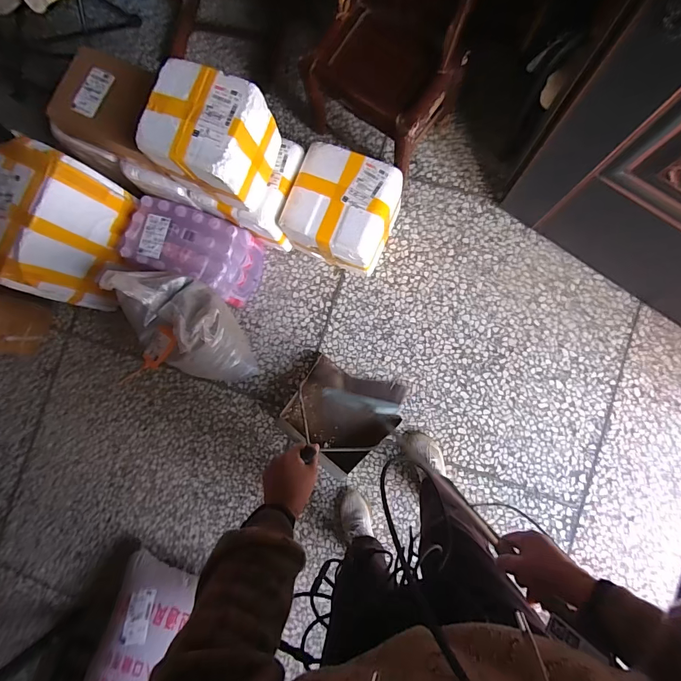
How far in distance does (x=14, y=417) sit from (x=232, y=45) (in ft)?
5.136

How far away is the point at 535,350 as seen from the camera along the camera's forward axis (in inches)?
46.11

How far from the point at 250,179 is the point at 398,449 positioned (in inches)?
35.49

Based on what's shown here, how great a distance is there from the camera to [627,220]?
1.060 metres

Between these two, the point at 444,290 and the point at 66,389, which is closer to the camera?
the point at 444,290

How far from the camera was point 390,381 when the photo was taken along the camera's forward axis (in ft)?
4.007

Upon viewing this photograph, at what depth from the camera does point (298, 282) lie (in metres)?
1.281

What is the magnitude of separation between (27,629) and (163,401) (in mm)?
932

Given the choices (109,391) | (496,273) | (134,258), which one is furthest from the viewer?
(109,391)

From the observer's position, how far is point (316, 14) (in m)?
1.191

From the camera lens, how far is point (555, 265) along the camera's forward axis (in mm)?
1180

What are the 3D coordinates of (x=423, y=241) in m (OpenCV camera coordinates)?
(0.278, -0.330, 1.234)

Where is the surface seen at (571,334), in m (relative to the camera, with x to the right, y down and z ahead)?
(0.725, -0.018, 1.159)

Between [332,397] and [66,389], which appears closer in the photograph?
[332,397]

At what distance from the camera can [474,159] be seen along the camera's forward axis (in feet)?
4.025

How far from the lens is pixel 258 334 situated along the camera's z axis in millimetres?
1275

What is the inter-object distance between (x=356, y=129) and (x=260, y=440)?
110.9 centimetres

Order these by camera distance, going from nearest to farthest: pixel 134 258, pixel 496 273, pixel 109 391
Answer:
pixel 134 258 < pixel 496 273 < pixel 109 391

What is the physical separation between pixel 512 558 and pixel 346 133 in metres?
1.275

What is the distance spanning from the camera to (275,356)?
1.275 metres

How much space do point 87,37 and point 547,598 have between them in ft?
6.561

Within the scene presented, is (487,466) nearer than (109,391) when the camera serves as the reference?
Yes

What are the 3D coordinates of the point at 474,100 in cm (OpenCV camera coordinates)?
(41.6, -74.7, 114.8)
